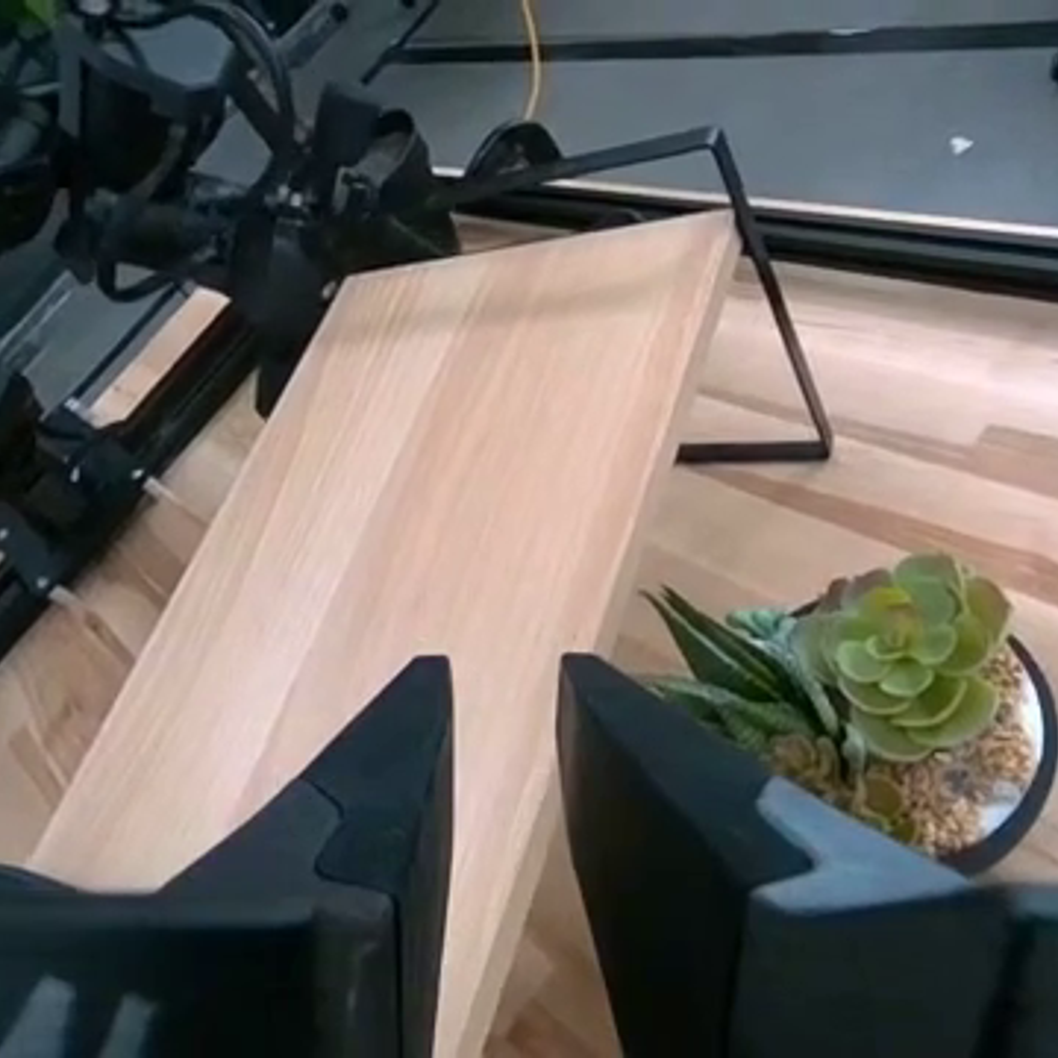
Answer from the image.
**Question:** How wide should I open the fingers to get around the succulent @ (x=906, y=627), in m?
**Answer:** Around 0.055 meters across.

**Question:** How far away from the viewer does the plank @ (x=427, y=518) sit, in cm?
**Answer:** The camera is 34.5 centimeters from the plank @ (x=427, y=518).

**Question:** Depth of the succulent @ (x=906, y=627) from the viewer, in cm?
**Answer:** Its depth is about 30.5 centimeters.

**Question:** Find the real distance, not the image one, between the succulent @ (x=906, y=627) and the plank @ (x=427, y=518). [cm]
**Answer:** Estimated: 16.3 centimeters.

